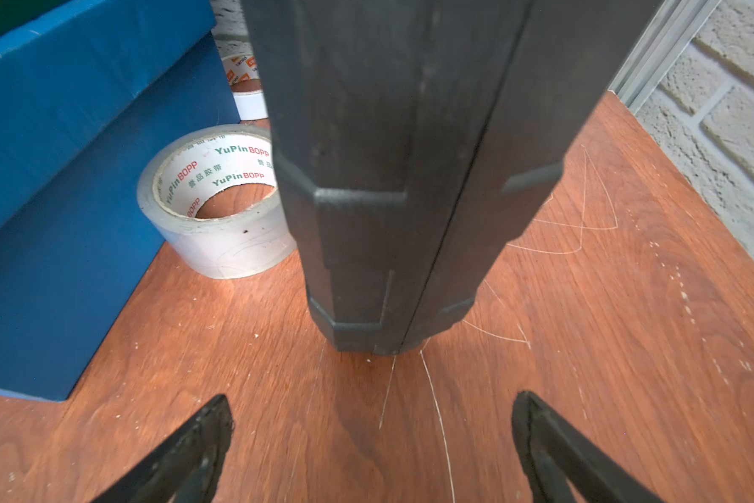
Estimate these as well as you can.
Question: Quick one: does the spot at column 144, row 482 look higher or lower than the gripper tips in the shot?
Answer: The spot at column 144, row 482 is lower in the shot.

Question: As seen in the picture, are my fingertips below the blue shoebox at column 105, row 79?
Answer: Yes.

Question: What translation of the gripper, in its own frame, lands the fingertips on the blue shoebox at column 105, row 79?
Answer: Should be 14.1cm left, 9.5cm up and 10.2cm forward.

